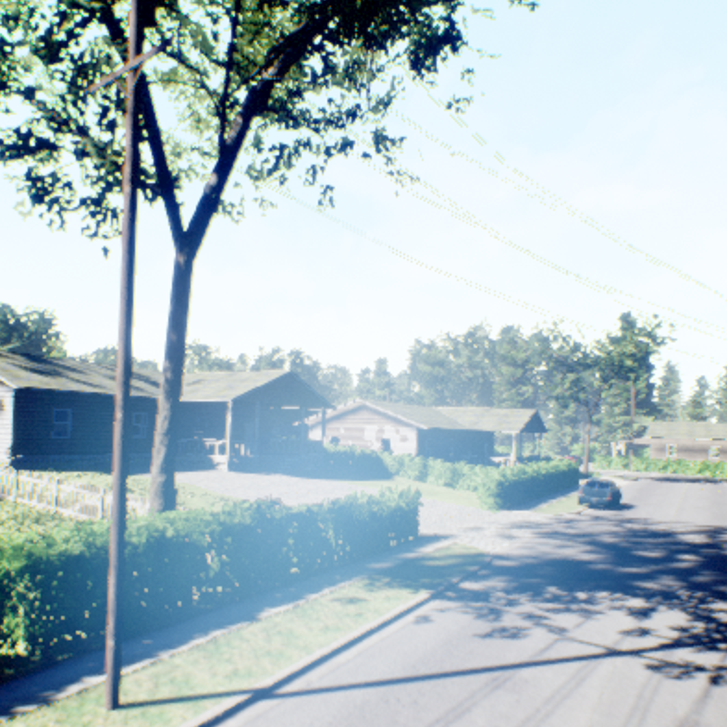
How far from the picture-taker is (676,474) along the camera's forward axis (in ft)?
227

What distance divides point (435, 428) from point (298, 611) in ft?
115

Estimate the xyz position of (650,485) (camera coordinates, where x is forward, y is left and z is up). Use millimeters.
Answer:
(51912, -25484, -11160)

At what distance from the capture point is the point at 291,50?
16.2 meters

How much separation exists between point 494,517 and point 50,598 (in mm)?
22786

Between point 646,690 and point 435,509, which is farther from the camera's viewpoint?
point 435,509

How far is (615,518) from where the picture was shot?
1155 inches

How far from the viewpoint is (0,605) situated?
28.4 ft

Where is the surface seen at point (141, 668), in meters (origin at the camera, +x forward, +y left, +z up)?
(9.02, 3.58, -4.96)

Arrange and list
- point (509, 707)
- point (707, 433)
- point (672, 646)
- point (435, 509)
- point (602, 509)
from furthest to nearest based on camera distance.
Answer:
point (707, 433)
point (602, 509)
point (435, 509)
point (672, 646)
point (509, 707)

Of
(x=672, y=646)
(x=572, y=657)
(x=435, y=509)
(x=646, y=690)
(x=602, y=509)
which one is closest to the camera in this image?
(x=646, y=690)

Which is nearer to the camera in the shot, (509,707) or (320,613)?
(509,707)

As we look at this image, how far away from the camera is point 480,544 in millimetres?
20982

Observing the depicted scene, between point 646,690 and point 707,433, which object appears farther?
point 707,433

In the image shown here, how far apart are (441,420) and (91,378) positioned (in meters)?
29.5

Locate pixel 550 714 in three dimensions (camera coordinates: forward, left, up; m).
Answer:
(8.13, -2.72, -5.15)

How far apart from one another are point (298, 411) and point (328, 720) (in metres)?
51.0

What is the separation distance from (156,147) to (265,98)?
3.61 meters

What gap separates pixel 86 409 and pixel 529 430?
40.4m

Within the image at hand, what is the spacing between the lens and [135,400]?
116ft

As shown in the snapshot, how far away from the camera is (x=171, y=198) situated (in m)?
15.1

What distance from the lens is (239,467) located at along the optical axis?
37622mm

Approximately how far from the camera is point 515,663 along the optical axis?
395 inches
